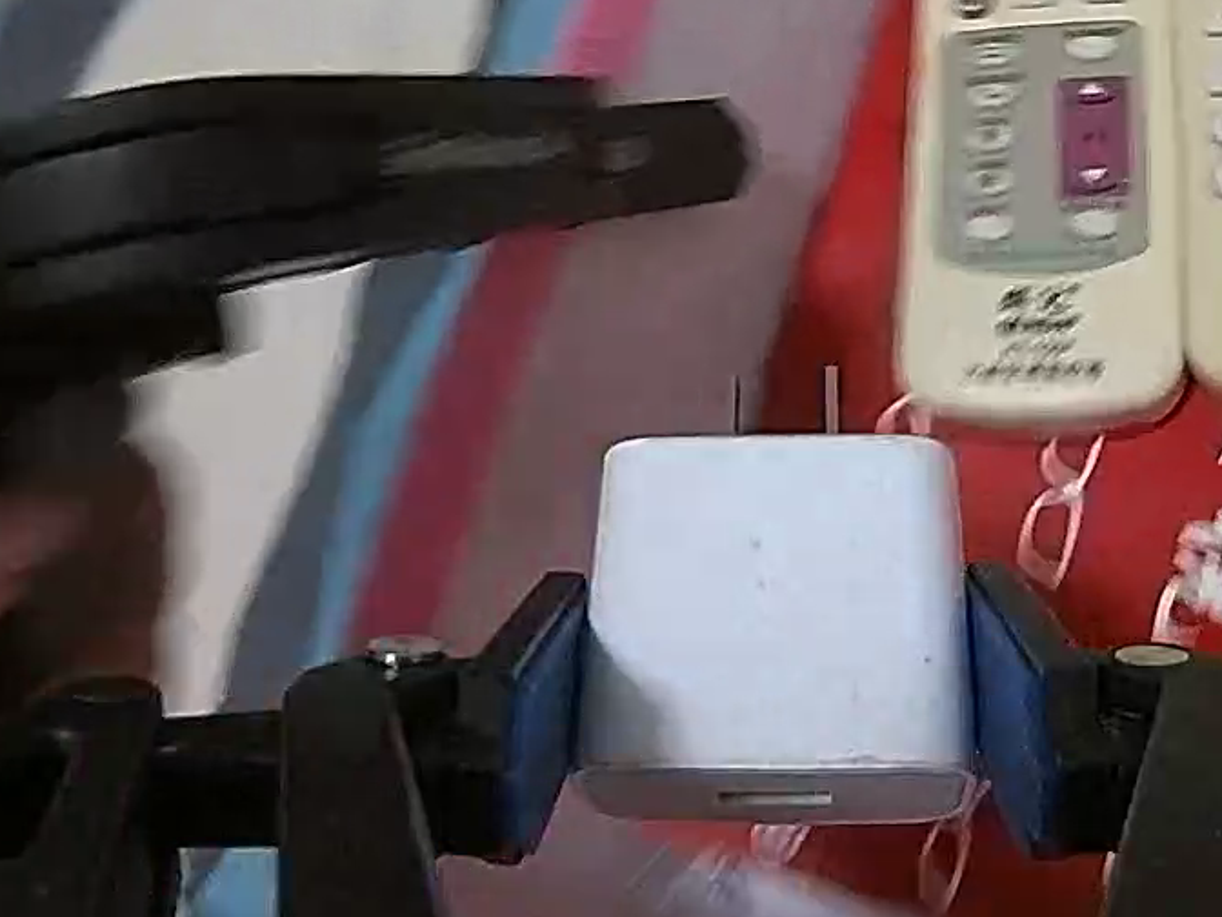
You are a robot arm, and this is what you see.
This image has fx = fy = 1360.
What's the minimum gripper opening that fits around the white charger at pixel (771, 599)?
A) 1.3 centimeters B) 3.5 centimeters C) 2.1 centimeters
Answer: B)
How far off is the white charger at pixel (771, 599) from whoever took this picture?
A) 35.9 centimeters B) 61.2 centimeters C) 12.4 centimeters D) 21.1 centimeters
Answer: C)
